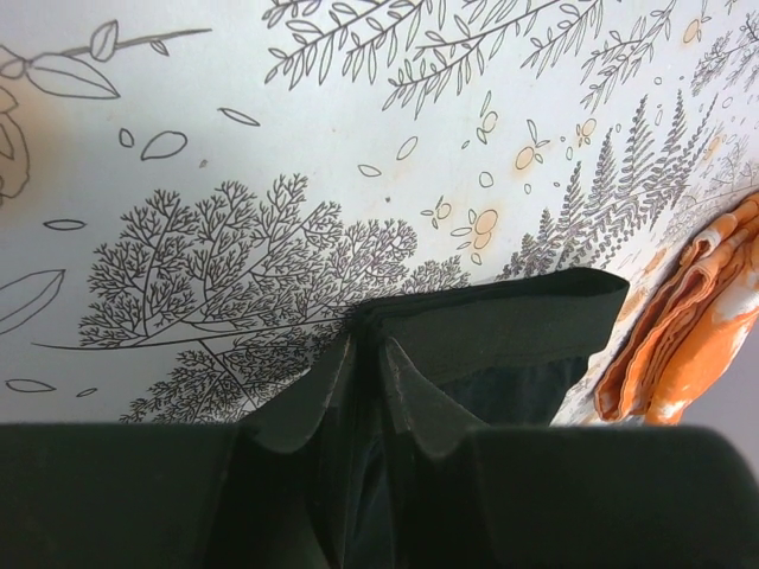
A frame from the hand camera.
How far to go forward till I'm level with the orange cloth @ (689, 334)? About 11.9 centimeters
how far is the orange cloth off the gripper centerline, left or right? Right by 24.7 centimeters
